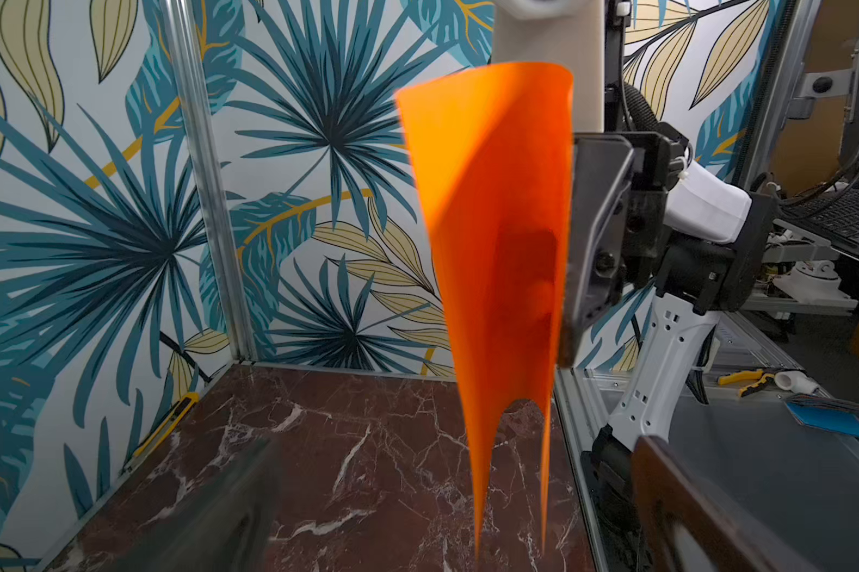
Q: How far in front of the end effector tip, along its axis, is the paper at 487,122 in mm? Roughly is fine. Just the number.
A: 21
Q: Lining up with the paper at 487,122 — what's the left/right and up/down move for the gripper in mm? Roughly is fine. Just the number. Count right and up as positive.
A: +7, +74
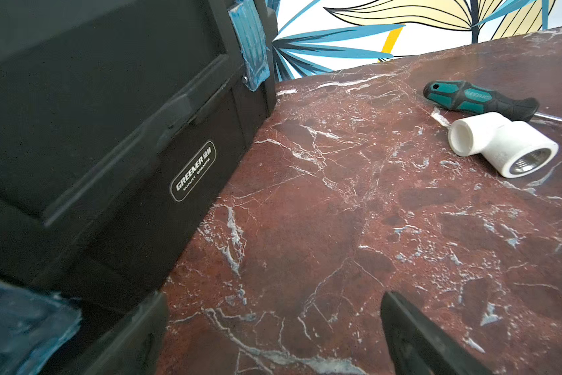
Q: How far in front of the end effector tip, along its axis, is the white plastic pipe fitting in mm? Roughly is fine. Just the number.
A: 112
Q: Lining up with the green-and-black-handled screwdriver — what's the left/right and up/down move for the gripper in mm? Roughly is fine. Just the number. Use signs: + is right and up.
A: +208, +49
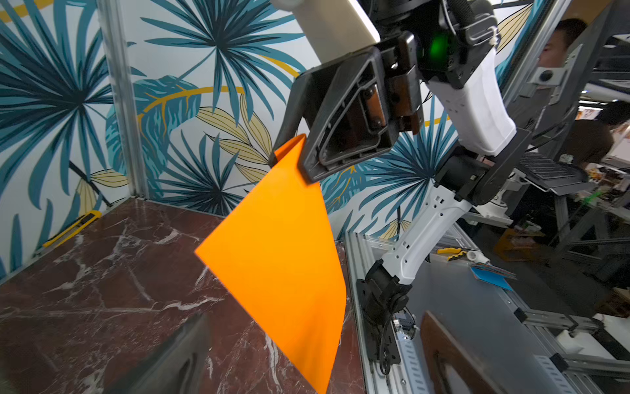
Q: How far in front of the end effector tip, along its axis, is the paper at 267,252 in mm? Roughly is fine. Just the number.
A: 15
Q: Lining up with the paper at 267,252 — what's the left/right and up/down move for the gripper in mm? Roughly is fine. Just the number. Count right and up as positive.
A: -21, +22
